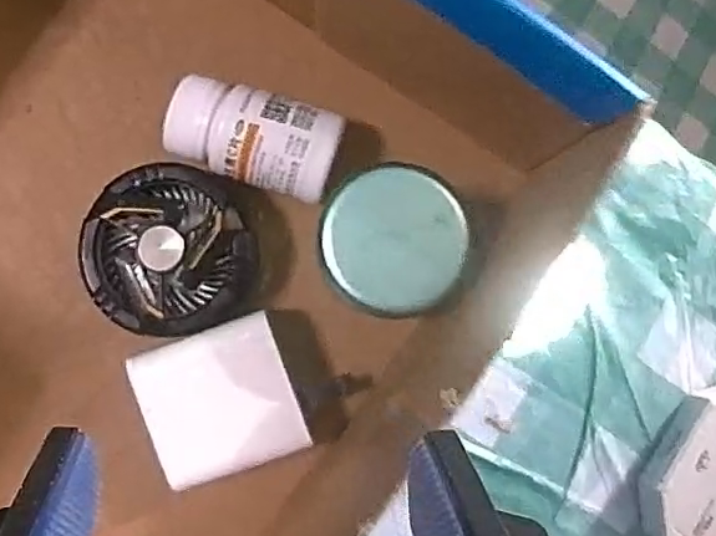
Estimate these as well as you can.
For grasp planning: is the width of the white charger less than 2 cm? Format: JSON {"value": false}
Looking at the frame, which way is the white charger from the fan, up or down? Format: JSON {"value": "down"}
